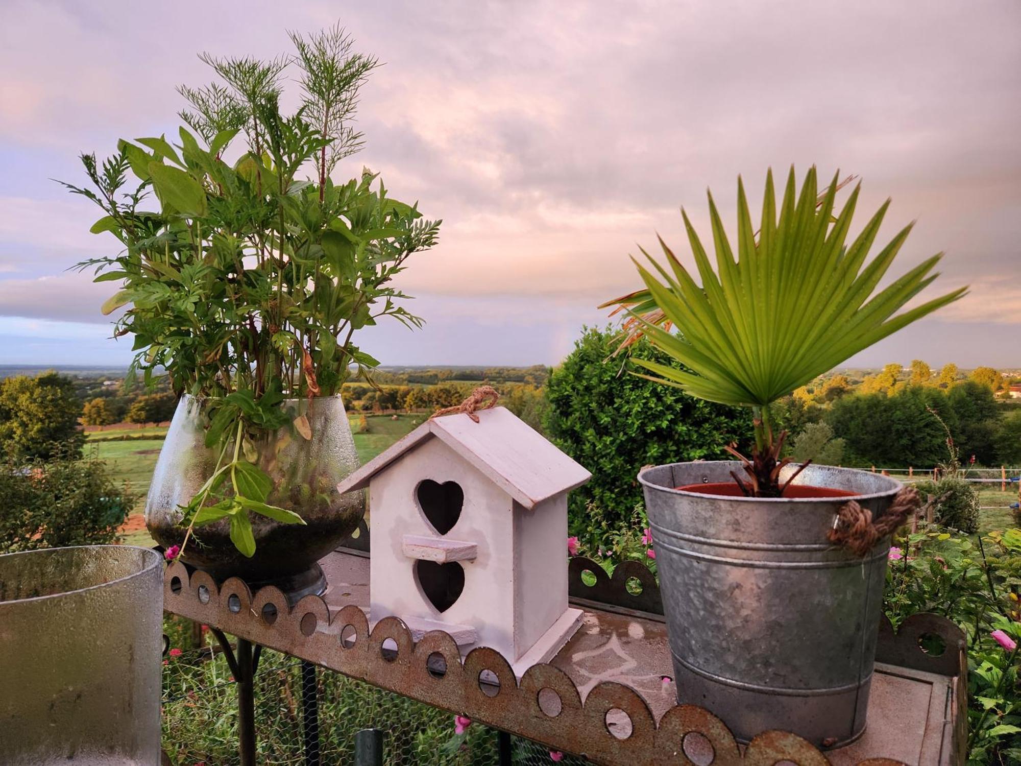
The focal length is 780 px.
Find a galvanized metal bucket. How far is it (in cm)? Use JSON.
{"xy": [769, 600], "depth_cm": 58.9}
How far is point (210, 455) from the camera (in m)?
0.877
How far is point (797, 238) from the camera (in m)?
0.598
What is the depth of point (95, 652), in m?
0.476
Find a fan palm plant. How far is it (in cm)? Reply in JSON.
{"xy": [775, 305], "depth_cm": 60.3}
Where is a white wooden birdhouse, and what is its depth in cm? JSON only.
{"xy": [472, 534], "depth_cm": 76.1}
